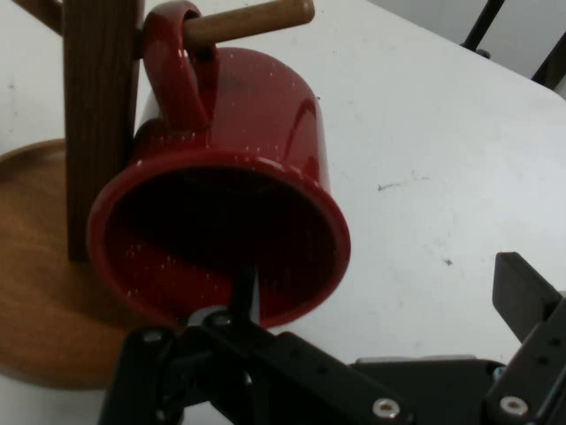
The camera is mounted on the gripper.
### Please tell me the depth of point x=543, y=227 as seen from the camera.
About 41.3 centimetres from the camera.

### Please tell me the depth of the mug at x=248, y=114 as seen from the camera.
About 19.9 centimetres from the camera.

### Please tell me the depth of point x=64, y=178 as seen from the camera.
About 29.9 centimetres from the camera.

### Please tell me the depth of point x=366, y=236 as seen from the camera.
About 35.5 centimetres from the camera.

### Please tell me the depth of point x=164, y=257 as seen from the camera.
About 25.1 centimetres from the camera.

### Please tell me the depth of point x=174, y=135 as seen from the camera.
About 18.7 centimetres from the camera.

